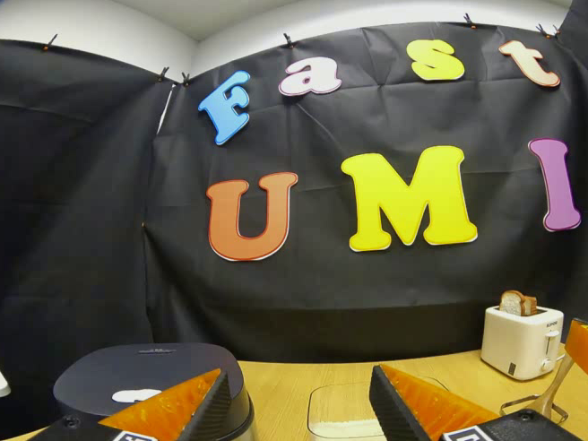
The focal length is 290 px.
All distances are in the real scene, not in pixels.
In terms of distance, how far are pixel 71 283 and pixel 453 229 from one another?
3.618ft

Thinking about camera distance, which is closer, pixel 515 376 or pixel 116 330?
pixel 515 376

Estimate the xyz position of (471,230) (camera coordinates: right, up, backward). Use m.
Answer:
(0.419, -0.017, -0.583)

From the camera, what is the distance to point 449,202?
0.612m

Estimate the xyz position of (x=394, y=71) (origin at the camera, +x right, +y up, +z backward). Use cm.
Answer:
(30.0, 53.4, -73.0)

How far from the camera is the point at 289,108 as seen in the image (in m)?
0.862

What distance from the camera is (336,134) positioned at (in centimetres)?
77.1

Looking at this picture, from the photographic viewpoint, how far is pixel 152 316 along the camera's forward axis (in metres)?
0.860

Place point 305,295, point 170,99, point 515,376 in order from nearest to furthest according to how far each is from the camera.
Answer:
point 515,376, point 305,295, point 170,99

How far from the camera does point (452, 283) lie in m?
0.588

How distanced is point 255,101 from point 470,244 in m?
0.845

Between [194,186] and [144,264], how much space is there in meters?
0.364

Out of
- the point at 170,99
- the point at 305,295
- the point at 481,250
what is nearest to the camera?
the point at 481,250

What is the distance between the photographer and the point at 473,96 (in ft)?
2.021

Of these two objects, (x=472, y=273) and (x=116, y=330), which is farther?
(x=116, y=330)

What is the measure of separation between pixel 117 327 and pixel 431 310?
0.957 m

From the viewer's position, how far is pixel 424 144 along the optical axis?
0.660 m

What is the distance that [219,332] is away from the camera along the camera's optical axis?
2.550ft

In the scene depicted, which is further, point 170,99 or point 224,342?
point 170,99

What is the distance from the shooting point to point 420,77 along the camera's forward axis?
0.691m

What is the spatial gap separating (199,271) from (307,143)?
53.7cm

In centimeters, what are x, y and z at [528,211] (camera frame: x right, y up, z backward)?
(57.0, 4.8, -52.4)

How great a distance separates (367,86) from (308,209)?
472 millimetres
